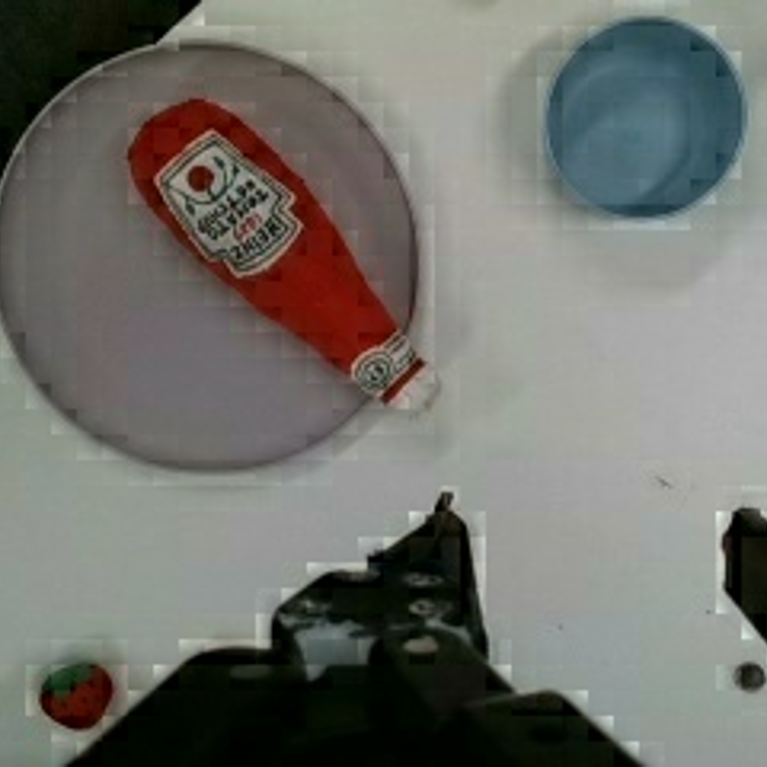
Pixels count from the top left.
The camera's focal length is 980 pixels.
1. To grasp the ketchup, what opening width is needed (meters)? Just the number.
0.064
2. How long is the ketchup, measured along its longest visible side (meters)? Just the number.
0.221
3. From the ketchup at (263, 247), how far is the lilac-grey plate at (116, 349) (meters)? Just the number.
0.113
